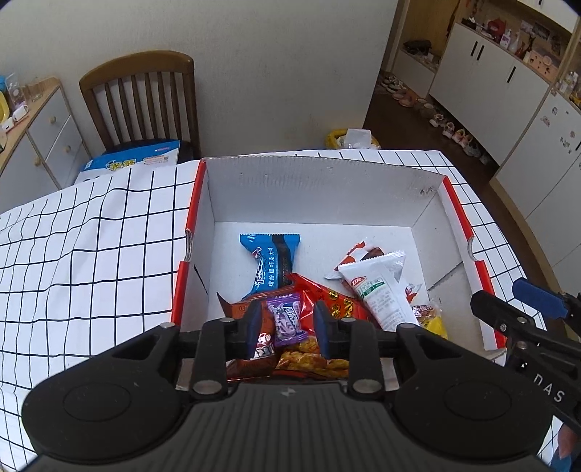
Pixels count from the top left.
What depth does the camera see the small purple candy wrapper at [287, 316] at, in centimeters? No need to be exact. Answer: 22 cm
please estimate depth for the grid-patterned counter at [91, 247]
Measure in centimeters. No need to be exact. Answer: 30 cm
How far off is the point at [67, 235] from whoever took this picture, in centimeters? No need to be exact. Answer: 30 cm
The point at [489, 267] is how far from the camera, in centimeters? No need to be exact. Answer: 34 cm
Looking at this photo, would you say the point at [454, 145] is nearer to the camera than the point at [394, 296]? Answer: no
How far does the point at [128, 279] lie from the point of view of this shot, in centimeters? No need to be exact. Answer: 29 cm
